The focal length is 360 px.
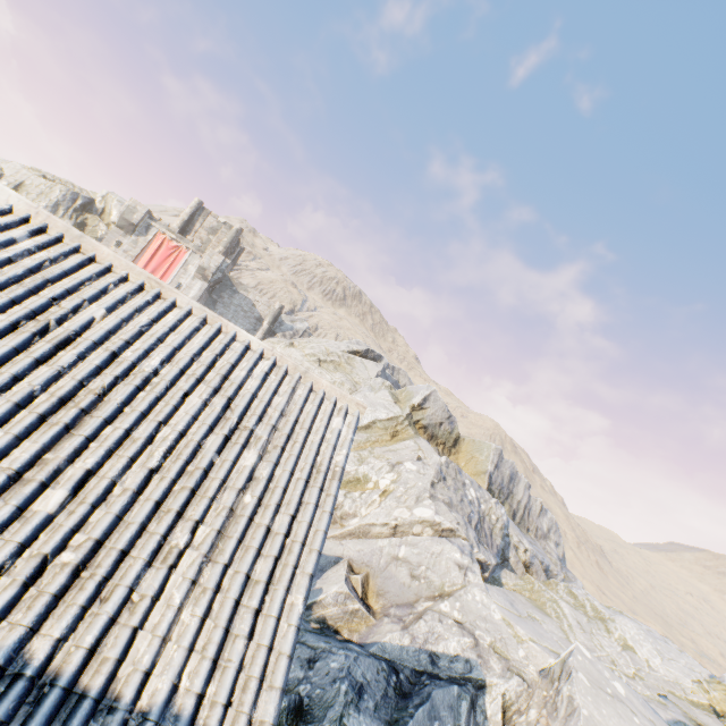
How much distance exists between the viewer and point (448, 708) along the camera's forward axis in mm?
7719

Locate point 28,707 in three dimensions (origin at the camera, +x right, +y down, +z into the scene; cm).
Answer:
(-187, 193, 204)

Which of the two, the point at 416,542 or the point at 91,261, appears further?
the point at 416,542

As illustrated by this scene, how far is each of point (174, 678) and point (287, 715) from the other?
6024 millimetres

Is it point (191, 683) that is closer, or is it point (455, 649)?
point (191, 683)

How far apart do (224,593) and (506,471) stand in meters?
27.3

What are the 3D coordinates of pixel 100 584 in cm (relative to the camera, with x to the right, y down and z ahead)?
(-180, 152, 249)

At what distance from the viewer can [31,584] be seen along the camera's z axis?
2.33 meters

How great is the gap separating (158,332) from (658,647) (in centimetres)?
2040

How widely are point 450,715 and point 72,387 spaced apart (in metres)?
9.59

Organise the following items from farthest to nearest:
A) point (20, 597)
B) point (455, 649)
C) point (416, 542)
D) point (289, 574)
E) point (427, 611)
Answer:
1. point (416, 542)
2. point (427, 611)
3. point (455, 649)
4. point (289, 574)
5. point (20, 597)

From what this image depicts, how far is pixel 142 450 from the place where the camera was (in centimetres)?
315

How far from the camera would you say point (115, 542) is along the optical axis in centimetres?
270

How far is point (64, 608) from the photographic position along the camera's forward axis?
2.35 m

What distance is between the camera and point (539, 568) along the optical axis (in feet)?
70.6

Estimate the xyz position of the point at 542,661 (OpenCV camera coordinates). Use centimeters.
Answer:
(544, 904, 1098)

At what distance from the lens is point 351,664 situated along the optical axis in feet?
25.7

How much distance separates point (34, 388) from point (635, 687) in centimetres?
1694

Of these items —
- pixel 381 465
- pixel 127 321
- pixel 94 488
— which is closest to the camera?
pixel 94 488

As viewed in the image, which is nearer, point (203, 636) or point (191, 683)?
point (191, 683)

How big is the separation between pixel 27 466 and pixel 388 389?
2801 cm

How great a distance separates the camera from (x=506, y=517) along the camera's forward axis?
21.0 metres

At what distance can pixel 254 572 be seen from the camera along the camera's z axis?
10.1ft
